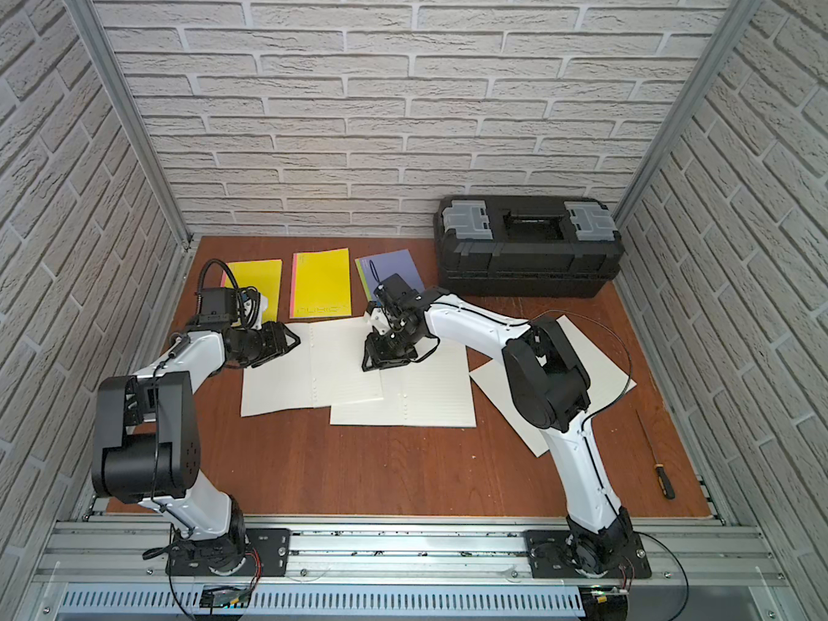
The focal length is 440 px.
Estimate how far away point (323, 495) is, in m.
0.822
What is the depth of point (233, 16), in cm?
83.2
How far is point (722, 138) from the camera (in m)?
0.866
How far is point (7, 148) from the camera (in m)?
0.655
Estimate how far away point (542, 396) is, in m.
0.573
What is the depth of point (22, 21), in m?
0.690
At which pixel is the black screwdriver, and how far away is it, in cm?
(663, 479), 83.1 cm
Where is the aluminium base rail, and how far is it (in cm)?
(325, 553), 77.2 cm
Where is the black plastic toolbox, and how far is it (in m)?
(487, 246), 0.987 m
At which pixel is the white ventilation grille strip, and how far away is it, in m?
(166, 601), 0.713 m
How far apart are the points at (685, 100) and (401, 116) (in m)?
0.597
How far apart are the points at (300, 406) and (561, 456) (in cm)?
51.3
